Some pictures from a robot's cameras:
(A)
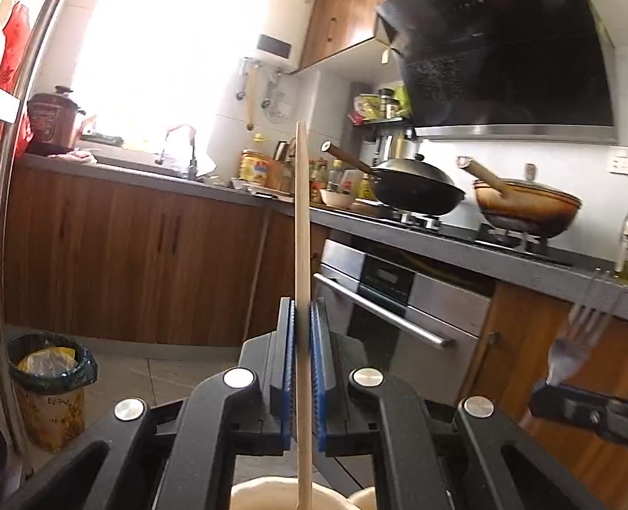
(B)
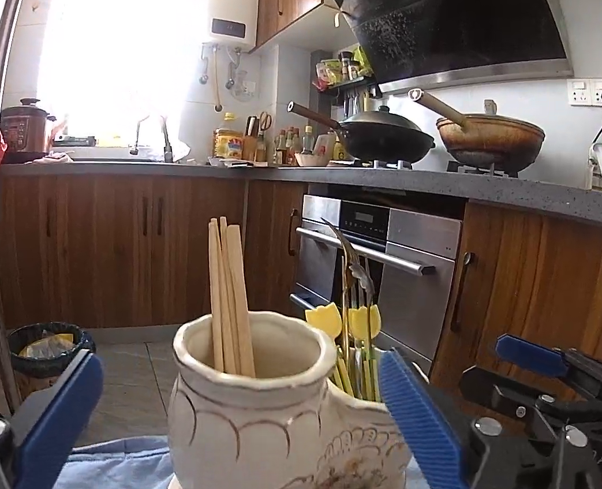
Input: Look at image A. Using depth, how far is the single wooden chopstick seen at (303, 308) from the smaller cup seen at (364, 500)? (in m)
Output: The segment joining the single wooden chopstick seen at (303, 308) and the smaller cup seen at (364, 500) has a length of 0.18 m.
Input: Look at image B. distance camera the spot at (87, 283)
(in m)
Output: Relative to the camera, the spot at (87, 283) sits at a depth of 1.25 m.
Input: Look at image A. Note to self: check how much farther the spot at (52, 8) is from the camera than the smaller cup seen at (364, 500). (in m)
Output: The front-to-back separation from the smaller cup seen at (364, 500) back to the spot at (52, 8) is 0.19 m.
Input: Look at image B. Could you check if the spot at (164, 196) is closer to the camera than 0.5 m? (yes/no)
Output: no
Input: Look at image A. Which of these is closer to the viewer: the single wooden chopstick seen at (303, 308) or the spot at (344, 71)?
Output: Of the single wooden chopstick seen at (303, 308) and the spot at (344, 71), the lower depth value goes to the single wooden chopstick seen at (303, 308).
